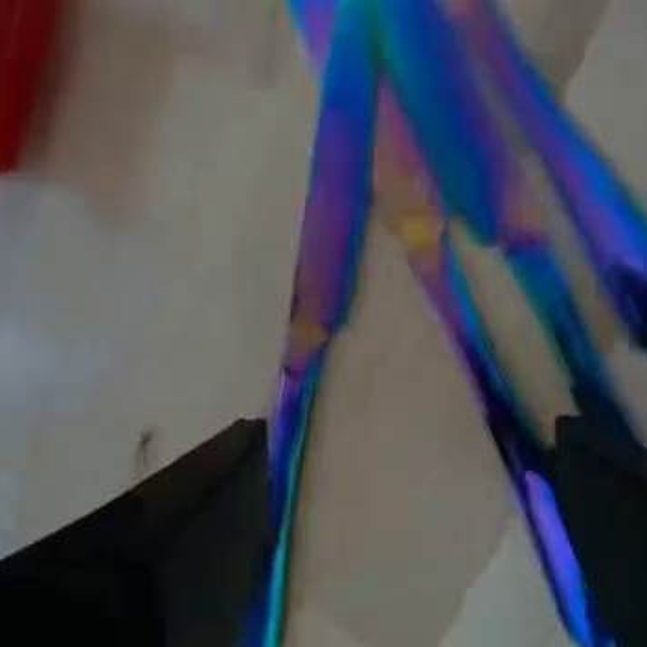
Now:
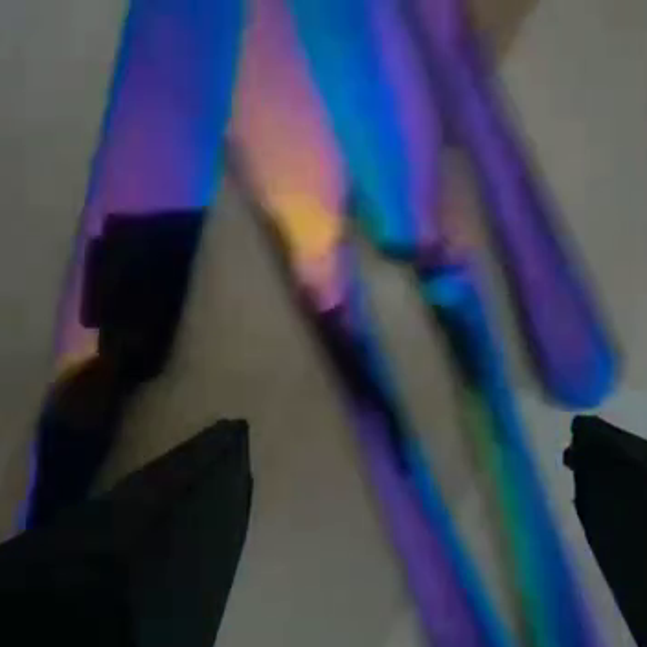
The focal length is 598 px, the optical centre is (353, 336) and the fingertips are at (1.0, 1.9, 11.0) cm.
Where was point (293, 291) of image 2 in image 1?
[415, 276]
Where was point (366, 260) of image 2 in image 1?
[464, 247]
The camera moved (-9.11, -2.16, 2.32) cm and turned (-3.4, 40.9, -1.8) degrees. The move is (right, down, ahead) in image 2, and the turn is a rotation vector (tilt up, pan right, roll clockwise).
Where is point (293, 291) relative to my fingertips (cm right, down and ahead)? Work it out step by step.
Same point in image 1: (415, 276)
Lens distortion: small
Corrected for the turn = (415, 276) rotated by (3.4, -40.9, 1.8) degrees = (-64, 216)
Parallax in x = -64 - 293 = -357 px
Pixels from centre = -64 - 353 = -417 px
Depth = (focal length · move right - pixels from centre · move ahead) / parallax = (598 · (-9.11) - (-417) · 2.32) / (-357) = (-5447.78 - (-967.44)) / (-357) = -4480.34 / (-357) = 12.5 cm
Right of the camera = (x - centre x) · depth / focal length = (293 - 353) · 12.5 / 598 = -1.3 cm
Down from the camera = (y - centre y) · depth / focal length = (291 - 336) · 12.5 / 598 = -0.9 cm
From the fingertips = (right, down, depth) - fingertips = (-1.3, -0.9, 12.5) - (1.0, 1.9, 11.0) = (-2.3, -2.8, 1.5) cm
Between the fingers? no
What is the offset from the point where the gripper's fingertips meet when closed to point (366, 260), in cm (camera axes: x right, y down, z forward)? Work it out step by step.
Same point in image 1: (464, 247)
Lens distortion: small
Corrected for the turn = (464, 247) rotated by (3.4, -40.9, 1.8) degrees = (5, 190)
Parallax in x = 5 - 366 = -361 px
Pixels from centre = 5 - 353 = -348 px
Depth = (focal length · move right - pixels from centre · move ahead) / parallax = (598 · (-9.11) - (-348) · 2.32) / (-361) = (-5447.78 - (-807.36)) / (-361) = -4640.42 / (-361) = 12.9 cm
Right of the camera = (x - centre x) · depth / focal length = (366 - 353) · 12.9 / 598 = 0.3 cm
Down from the camera = (y - centre y) · depth / focal length = (260 - 336) · 12.9 / 598 = -1.6 cm
From the fingertips = (right, down, depth) - fingertips = (0.3, -1.6, 12.9) - (1.0, 1.9, 11.0) = (-0.7, -3.5, 1.9) cm
Between the fingers? no
